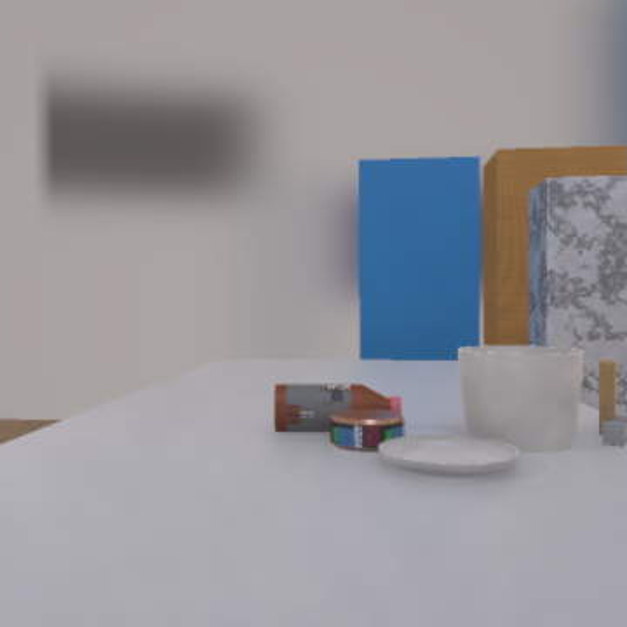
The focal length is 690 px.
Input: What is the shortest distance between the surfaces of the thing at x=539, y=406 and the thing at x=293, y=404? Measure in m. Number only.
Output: 0.074
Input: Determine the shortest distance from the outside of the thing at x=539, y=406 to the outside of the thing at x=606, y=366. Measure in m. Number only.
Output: 0.050
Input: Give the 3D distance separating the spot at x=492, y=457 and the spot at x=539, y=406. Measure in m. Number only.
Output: 0.079
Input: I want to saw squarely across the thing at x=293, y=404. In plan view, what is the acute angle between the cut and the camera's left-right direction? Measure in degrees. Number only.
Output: 90
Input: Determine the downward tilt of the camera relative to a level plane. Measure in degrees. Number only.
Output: 1
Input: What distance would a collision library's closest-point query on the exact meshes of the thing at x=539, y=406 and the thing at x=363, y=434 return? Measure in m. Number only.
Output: 0.072
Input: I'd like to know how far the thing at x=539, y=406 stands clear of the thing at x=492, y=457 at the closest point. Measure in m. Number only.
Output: 0.019
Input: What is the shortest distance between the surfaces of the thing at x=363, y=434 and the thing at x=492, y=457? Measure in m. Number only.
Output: 0.006
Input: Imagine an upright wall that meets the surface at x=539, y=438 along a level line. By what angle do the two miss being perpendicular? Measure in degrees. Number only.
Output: 83
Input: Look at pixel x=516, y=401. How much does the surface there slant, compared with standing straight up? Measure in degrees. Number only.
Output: 6
